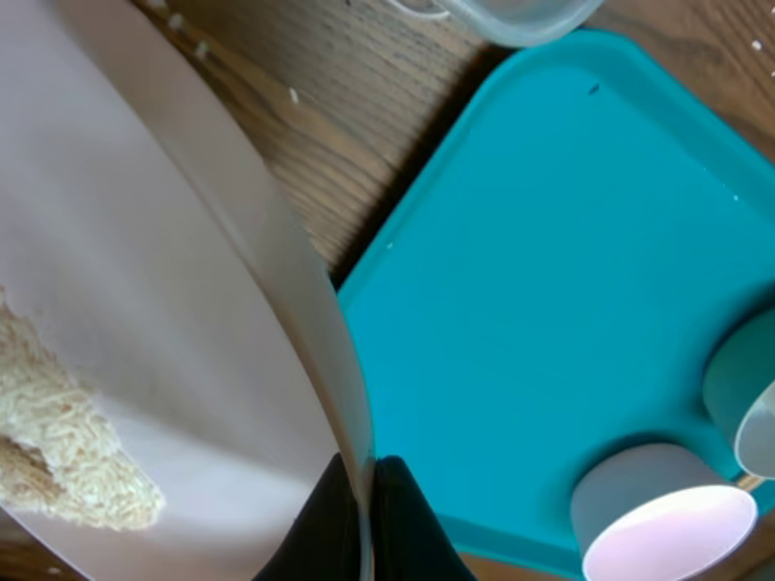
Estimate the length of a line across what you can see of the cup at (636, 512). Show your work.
Physical size ≈ 12.1 cm
Endpoints: (572, 512), (756, 512)
Apparent size = 756 − 572 = 184 px
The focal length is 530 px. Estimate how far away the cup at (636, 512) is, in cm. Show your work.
Distance from the camera = focal length × physical size ÷ apparent size = 530 × 12.1 ÷ 184 = 34.9 cm
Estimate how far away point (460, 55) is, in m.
0.213
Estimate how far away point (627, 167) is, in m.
0.251
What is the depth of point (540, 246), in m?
0.267
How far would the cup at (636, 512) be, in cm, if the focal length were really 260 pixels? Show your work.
Distance from the camera = focal length × physical size ÷ apparent size = 260 × 12.1 ÷ 184 = 17.1 cm
